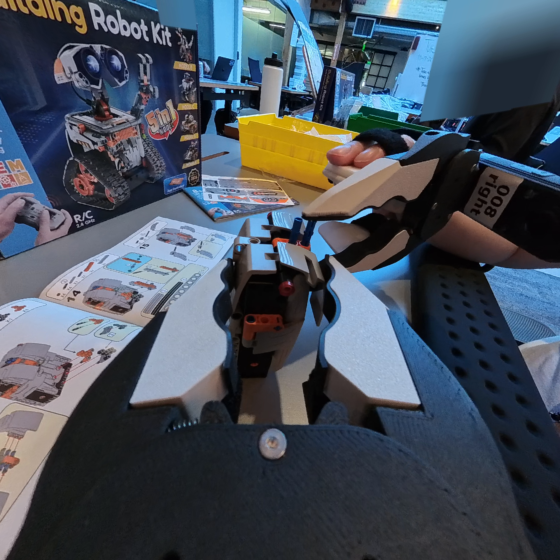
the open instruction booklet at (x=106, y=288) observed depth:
22.6 cm.
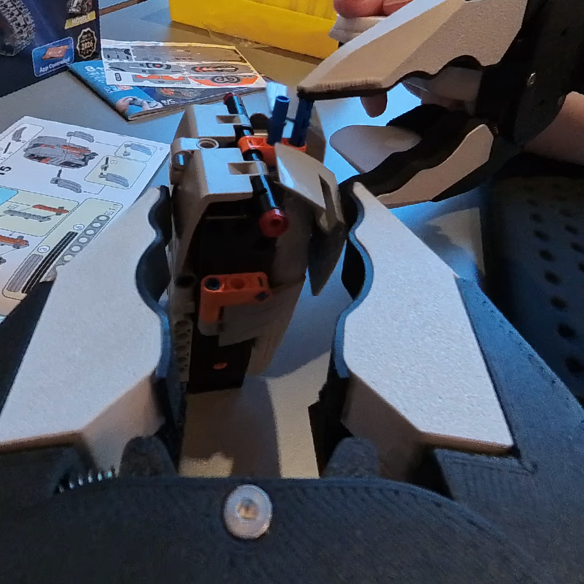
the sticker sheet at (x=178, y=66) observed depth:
42.0 cm.
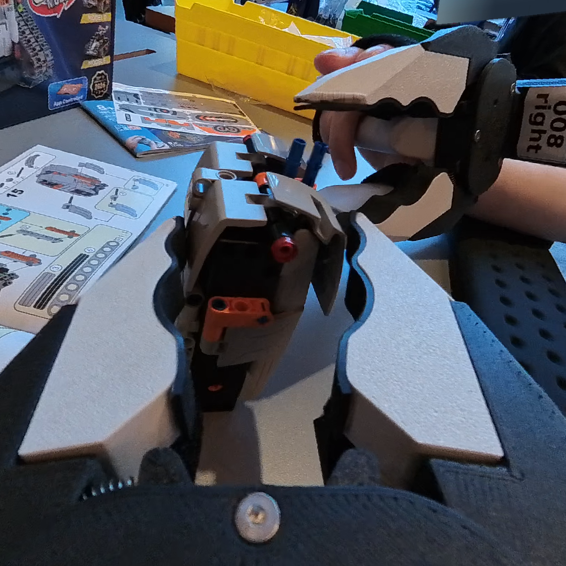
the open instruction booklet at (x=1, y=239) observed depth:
22.2 cm.
